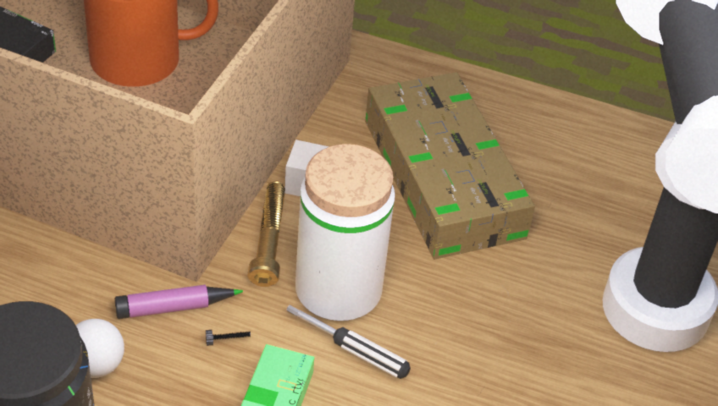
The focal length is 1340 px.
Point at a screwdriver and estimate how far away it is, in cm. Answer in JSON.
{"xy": [360, 347], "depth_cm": 99.9}
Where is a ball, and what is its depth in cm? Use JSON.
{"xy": [102, 346], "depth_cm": 95.2}
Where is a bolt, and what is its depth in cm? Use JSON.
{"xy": [268, 238], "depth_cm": 105.8}
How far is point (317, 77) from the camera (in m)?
1.17
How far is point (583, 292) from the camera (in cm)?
107.0
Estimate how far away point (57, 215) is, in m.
1.06
